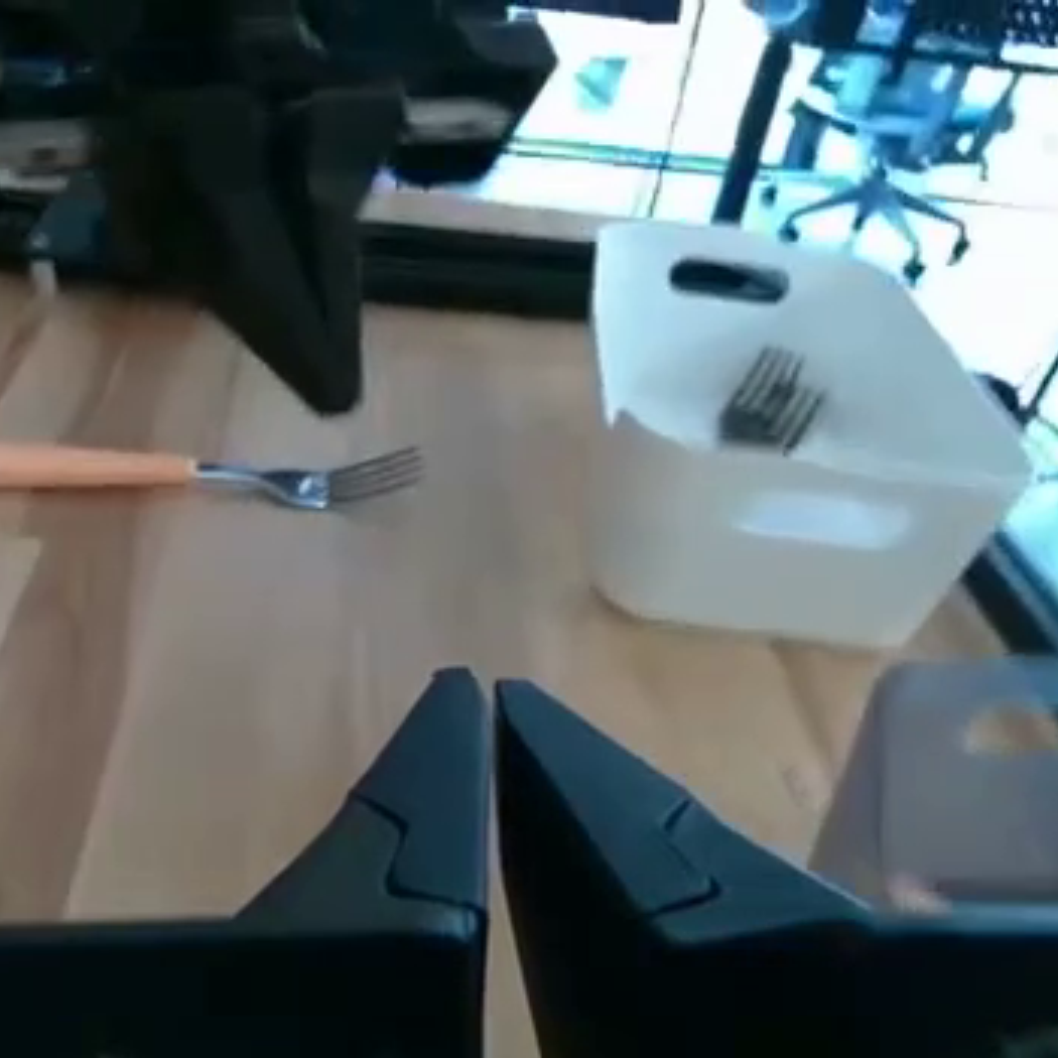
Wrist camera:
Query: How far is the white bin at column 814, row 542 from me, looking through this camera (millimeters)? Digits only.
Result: 328
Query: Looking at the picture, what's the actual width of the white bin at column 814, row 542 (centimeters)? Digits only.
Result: 14.5
